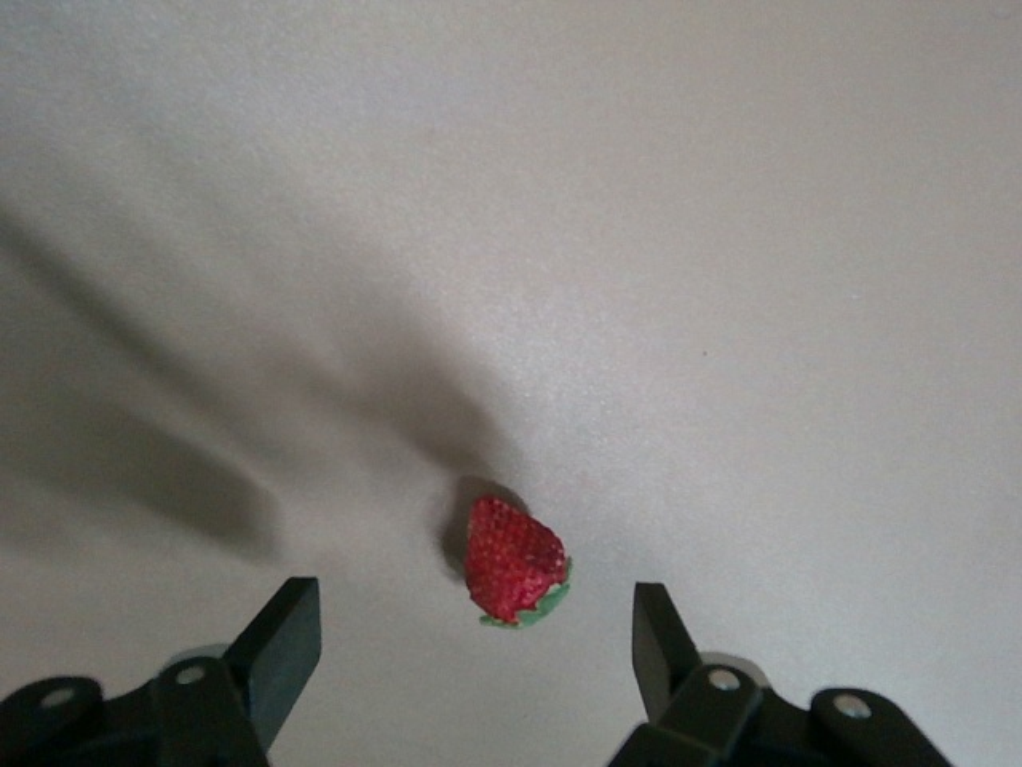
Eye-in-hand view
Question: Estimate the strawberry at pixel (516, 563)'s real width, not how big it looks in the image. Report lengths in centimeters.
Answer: It measures about 2.9 centimeters.

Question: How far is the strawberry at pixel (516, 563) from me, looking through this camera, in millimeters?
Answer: It's about 168 millimeters away.

